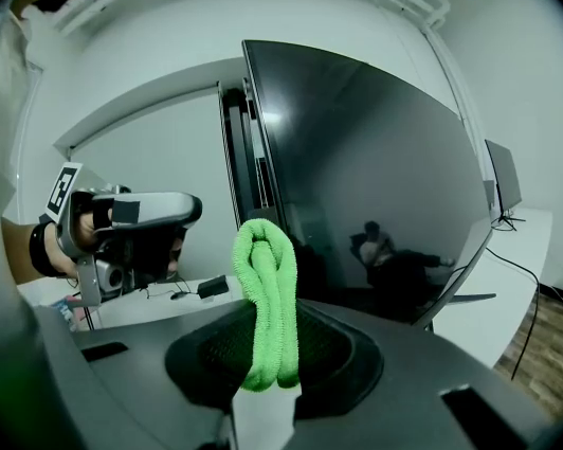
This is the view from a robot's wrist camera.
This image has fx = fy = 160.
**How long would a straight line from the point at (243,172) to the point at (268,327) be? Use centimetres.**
87.0 centimetres

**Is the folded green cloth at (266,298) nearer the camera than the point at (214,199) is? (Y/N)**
Y

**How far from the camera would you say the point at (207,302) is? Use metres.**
0.432 metres

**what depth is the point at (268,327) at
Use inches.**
3.6 inches

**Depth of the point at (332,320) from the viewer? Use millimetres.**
75 millimetres

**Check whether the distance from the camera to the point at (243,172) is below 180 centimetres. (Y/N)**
Y

